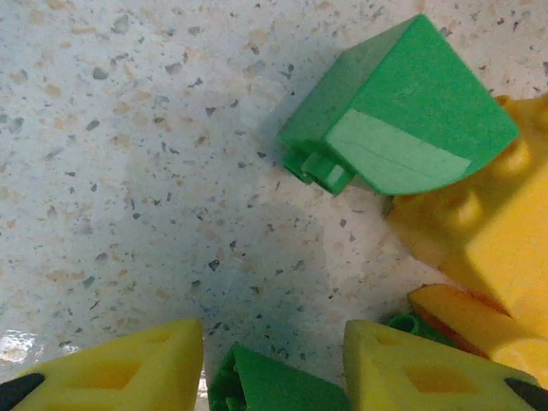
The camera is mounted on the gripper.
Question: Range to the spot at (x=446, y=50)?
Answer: 0.066 m

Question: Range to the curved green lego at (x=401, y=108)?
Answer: 0.065 m

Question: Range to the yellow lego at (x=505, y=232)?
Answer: 0.077 m

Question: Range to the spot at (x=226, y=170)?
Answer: 0.092 m

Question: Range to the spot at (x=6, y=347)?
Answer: 0.087 m

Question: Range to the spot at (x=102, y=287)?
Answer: 0.090 m

